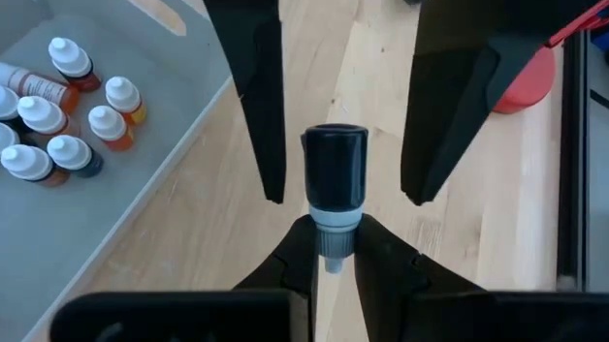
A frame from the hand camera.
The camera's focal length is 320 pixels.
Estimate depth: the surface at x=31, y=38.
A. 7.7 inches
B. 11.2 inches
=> A.
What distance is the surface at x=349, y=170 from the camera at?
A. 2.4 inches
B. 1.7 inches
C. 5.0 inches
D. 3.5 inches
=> D.
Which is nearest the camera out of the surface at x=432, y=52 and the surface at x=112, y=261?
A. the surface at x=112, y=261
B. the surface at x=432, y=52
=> B.
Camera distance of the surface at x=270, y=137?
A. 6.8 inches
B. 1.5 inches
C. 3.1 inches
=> C.
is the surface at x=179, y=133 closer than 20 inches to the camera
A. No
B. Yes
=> B.
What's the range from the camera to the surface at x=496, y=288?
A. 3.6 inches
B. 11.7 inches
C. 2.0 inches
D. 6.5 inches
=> B.
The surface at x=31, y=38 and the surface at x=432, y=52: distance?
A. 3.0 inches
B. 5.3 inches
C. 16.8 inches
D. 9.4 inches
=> D.
